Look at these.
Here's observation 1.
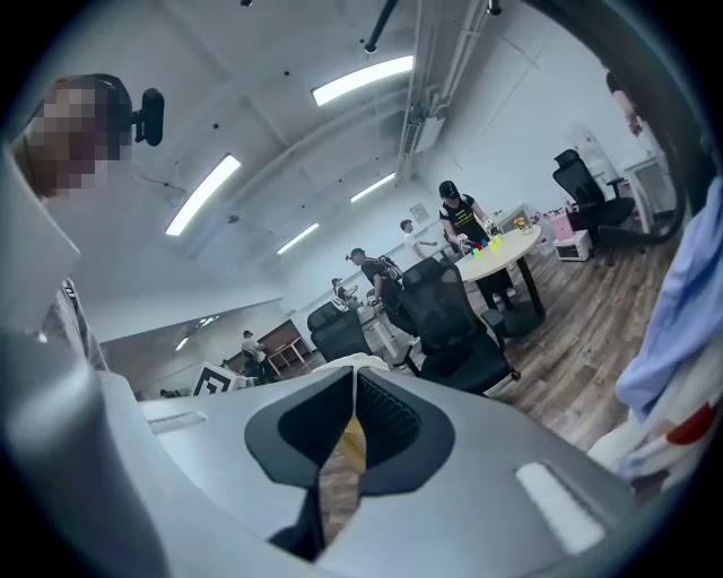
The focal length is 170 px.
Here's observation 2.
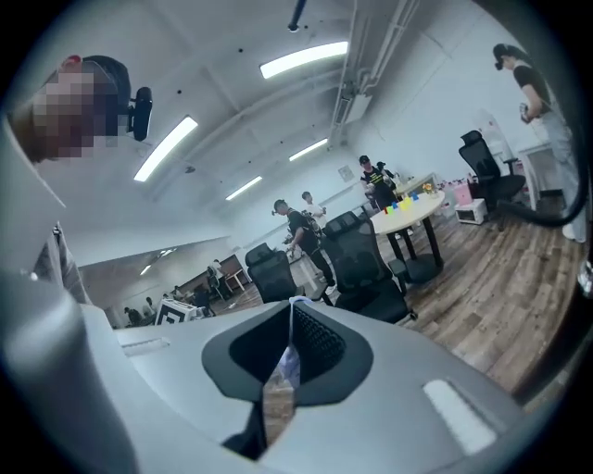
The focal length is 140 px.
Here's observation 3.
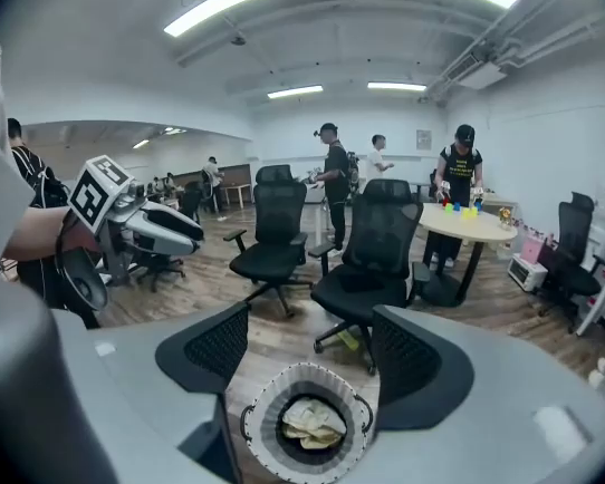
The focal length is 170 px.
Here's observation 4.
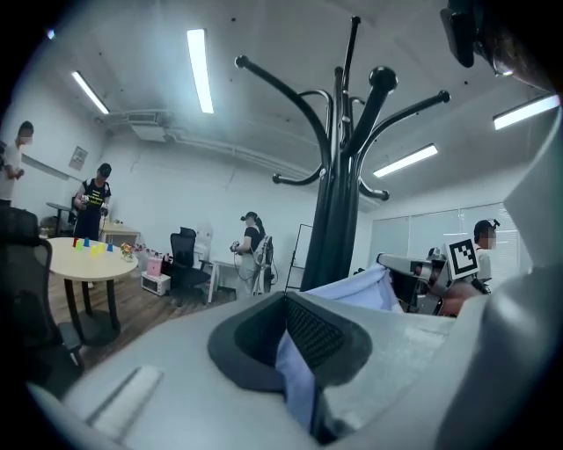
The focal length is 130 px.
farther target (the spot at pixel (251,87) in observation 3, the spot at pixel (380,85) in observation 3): The spot at pixel (251,87) in observation 3
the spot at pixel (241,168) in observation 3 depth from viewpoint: 5.1 meters
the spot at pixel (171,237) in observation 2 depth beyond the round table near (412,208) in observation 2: 1.5 meters
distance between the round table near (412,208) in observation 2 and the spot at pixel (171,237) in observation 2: 4.2 meters
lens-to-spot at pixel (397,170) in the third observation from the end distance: 3.0 meters
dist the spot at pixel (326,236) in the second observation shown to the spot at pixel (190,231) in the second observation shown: 3.6 meters
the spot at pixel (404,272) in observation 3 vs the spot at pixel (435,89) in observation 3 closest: The spot at pixel (404,272) in observation 3
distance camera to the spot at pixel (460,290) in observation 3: 1.1 meters
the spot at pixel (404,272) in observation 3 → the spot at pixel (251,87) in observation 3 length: 4.8 meters
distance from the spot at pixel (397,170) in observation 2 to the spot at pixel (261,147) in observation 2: 3.6 meters
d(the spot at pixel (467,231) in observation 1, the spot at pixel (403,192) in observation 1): 3.7 meters
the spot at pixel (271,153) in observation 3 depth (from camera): 4.6 meters
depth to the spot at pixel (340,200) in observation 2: 4.7 meters
